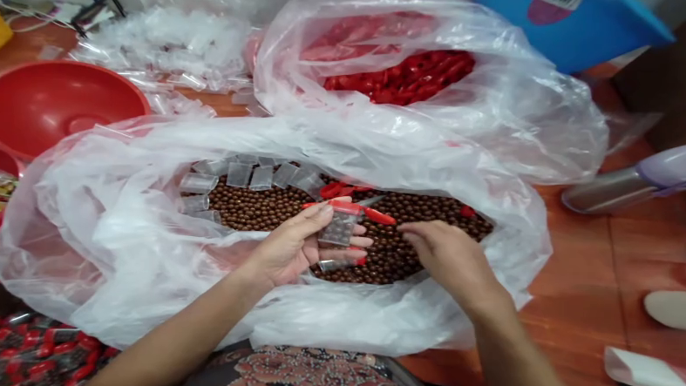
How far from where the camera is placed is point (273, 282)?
255mm

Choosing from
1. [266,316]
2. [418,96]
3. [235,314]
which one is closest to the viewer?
[235,314]

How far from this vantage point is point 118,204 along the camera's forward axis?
314 mm

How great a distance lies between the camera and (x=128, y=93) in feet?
1.55

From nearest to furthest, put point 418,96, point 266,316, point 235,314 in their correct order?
point 235,314
point 266,316
point 418,96

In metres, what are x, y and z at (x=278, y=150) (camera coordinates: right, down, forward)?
(-0.095, -0.078, 0.392)

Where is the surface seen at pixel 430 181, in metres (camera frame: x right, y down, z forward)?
(0.100, -0.014, 0.364)

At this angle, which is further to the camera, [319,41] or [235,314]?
[319,41]

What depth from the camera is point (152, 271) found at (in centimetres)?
29.3

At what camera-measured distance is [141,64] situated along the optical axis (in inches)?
23.81

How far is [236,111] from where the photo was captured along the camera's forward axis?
57.3 cm

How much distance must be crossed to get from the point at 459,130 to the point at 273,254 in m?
0.37

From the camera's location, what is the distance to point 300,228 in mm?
267

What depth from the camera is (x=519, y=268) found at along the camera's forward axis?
0.37m

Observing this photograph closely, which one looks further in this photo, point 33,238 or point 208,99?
point 208,99

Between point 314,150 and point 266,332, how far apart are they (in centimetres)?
30.9

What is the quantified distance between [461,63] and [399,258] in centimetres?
47.5

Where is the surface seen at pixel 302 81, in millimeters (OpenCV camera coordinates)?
(-68, -222, 449)

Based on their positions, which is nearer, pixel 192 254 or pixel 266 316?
pixel 266 316

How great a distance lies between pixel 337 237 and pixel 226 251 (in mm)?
192

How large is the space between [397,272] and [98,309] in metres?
0.39

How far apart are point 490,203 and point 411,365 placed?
298 mm

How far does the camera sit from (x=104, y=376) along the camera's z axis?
188 millimetres
